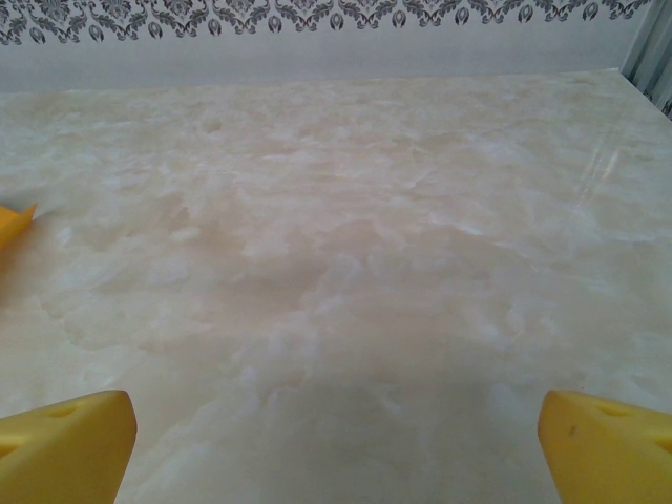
Q1. Sideways distance, fingertips to the plane @ (12,224)?
1) left: 20cm
2) right: 20cm
A1. 1

Q2. Suppose you drive the end effector forward by 40cm. Would you still come up short of the plane @ (12,224)?
1) No
2) Yes
A2. 1

